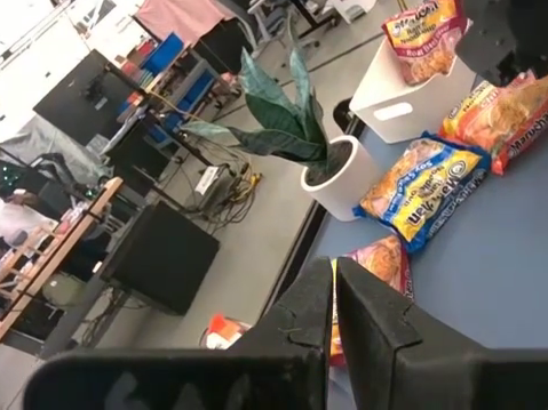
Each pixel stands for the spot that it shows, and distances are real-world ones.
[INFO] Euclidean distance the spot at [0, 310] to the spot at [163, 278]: 123 cm.
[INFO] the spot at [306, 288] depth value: 8 cm.
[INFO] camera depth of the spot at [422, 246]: 38 cm.
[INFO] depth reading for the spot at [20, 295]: 247 cm.
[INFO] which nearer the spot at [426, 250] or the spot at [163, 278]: The spot at [426, 250].
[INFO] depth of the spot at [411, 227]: 38 cm.
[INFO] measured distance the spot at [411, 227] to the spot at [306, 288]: 33 cm.
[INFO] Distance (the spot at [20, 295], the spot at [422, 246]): 280 cm.
